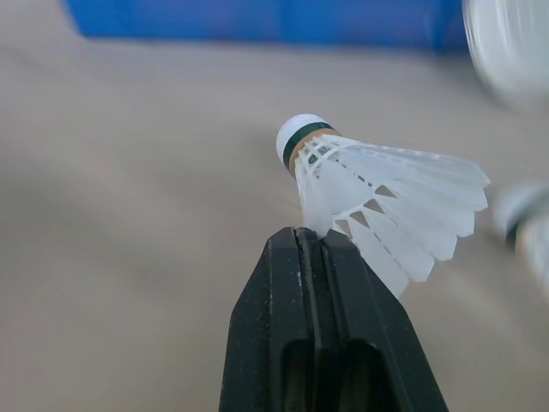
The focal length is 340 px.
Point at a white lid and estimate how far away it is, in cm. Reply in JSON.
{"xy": [300, 120], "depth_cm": 12.9}
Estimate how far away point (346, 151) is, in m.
0.120
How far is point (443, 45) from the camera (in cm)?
25.5
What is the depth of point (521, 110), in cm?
22.8
